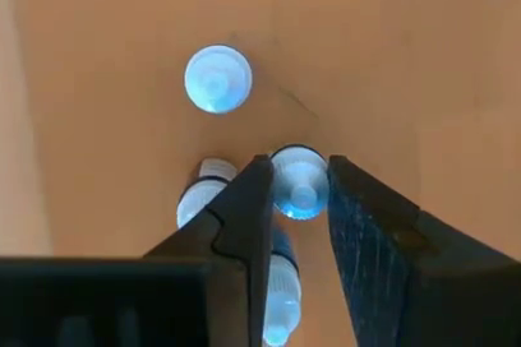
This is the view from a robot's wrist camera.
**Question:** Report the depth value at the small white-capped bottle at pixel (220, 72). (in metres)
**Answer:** Maybe 0.106 m.

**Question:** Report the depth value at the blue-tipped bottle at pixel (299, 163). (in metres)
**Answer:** Maybe 0.106 m.

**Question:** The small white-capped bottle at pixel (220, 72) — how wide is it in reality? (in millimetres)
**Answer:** The small white-capped bottle at pixel (220, 72): about 18 mm.

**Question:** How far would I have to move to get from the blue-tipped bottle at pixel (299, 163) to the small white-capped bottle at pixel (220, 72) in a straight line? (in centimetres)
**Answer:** Roughly 3.1 cm in a straight line.

